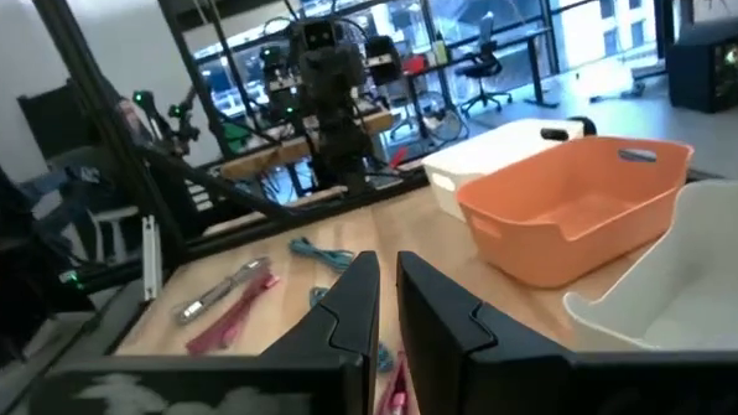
Looking through the camera, the surface at <596, 255> is about 0.369 metres away.
Looking through the camera, the surface at <494, 221> is about 0.373 metres away.
Looking through the camera, the surface at <442, 413> is about 0.073 metres away.
